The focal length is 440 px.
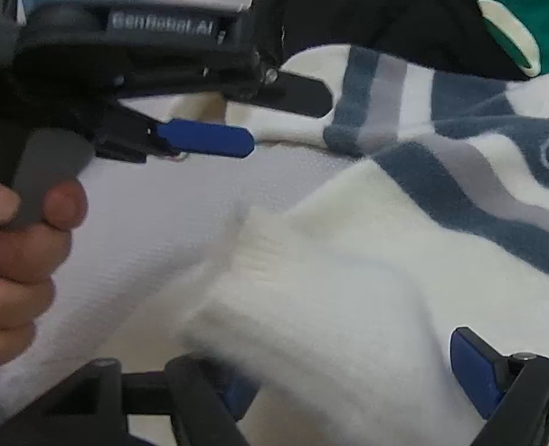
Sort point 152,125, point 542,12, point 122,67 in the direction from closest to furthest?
1. point 122,67
2. point 152,125
3. point 542,12

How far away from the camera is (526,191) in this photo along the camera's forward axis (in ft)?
0.903

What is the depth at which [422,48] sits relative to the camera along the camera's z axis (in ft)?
1.499

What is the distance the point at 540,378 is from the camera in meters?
0.071

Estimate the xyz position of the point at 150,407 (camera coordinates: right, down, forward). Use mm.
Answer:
(-27, 38, 83)

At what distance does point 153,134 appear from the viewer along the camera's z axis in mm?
235

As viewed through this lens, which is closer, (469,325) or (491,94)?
(469,325)

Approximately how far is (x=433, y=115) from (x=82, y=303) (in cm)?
36.1

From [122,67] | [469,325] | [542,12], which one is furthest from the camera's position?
[542,12]

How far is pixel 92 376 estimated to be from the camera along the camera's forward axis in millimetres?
81

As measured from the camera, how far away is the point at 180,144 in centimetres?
24.1

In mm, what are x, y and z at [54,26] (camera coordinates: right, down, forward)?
(-75, -63, 119)

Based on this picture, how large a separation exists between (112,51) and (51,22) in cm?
2.5

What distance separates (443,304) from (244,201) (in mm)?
200

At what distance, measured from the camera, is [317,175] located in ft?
1.224

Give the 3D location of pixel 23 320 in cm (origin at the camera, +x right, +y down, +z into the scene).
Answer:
(-10.6, 3.9, 15.7)

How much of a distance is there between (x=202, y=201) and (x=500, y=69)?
36.9 cm

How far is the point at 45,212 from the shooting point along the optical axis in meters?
0.159

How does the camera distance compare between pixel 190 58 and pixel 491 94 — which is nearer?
pixel 190 58

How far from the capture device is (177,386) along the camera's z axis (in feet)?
0.266

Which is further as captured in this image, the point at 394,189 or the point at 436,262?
the point at 394,189

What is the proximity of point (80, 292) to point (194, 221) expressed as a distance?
11.2 cm

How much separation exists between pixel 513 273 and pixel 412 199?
89mm
